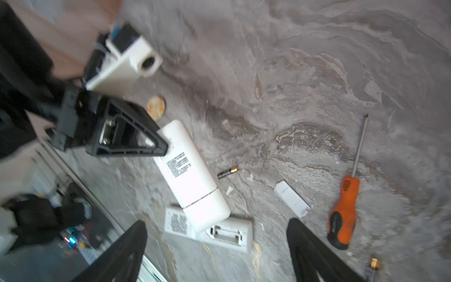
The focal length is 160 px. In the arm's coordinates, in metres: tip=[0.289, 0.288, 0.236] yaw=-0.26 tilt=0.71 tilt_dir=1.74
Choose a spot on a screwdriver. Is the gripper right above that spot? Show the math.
Screwdriver: pixel (342, 219)
Spot straight below the gripper: (252, 186)
Error right in the picture ≈ 0.129 m
Error up in the picture ≈ -0.038 m
Picture right, in the arm's axes = (cos(yaw), sin(yaw)) = (cos(-0.26), sin(-0.26)) = (0.966, -0.257)
Picture up, in the arm's axes = (-sin(yaw), cos(yaw)) = (0.257, 0.966)
Move = error right × picture right + error up × picture up = 0.129 × (0.966, -0.257) + (-0.038) × (0.257, 0.966) = (0.115, -0.070) m
New position = tip + move = (0.289, 0.288) + (0.115, -0.070) = (0.404, 0.218) m
Length of the move = √(0.115² + (-0.070)²) = 0.135 m
Lined up (within 0.02 m)? 0.135 ≥ 0.02, so no
